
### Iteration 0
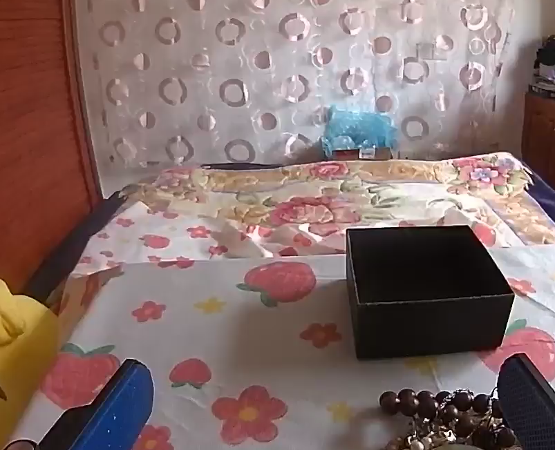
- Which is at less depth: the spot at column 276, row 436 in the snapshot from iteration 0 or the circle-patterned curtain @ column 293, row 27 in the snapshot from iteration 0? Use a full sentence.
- Of the spot at column 276, row 436 in the snapshot from iteration 0 and the circle-patterned curtain @ column 293, row 27 in the snapshot from iteration 0, the lower depth value goes to the spot at column 276, row 436 in the snapshot from iteration 0.

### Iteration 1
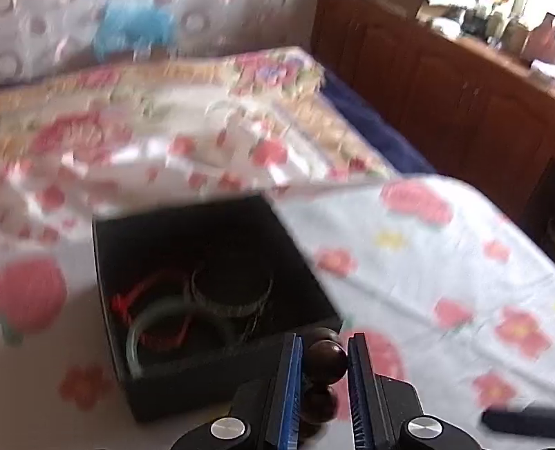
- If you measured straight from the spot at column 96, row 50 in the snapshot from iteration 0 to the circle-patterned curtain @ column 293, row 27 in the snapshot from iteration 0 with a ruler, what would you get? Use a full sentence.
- A string stretched from the spot at column 96, row 50 in the snapshot from iteration 0 to the circle-patterned curtain @ column 293, row 27 in the snapshot from iteration 0 would measure 1.05 meters.
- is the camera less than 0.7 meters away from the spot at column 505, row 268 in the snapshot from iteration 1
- Yes
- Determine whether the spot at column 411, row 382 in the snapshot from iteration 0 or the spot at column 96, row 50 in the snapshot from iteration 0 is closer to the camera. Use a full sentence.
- Comparing the spot at column 411, row 382 in the snapshot from iteration 0 and the spot at column 96, row 50 in the snapshot from iteration 0, the smaller distance from the camera belongs to the spot at column 411, row 382 in the snapshot from iteration 0.
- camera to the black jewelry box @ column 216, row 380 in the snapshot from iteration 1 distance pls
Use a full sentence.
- The camera is separated from the black jewelry box @ column 216, row 380 in the snapshot from iteration 1 by 0.22 meters.
